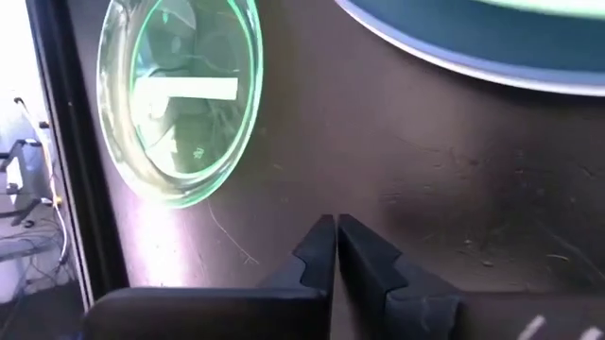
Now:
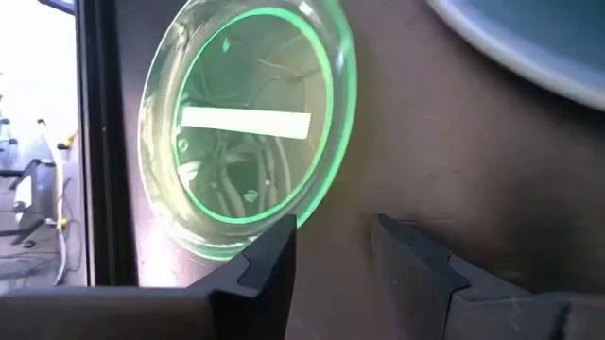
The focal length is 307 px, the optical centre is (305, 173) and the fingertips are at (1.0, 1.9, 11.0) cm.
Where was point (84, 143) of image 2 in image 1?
[53, 119]
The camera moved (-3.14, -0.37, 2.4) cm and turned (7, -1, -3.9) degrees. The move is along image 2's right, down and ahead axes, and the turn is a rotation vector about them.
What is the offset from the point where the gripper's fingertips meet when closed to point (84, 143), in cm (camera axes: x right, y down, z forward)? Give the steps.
In image 1: (53, 119)
Lens distortion: small, but the point shifts too little to triangulate reliably
Depth by eye ≈ 24.2 cm
Right of the camera ≈ -17.6 cm
Down from the camera ≈ -2.4 cm
From the fingertips = (right, down, depth) - fingertips = (-17.6, -2.4, 24.2) - (1.0, 1.9, 11.0) = (-18.6, -4.3, 13.2) cm
Between the fingers? no
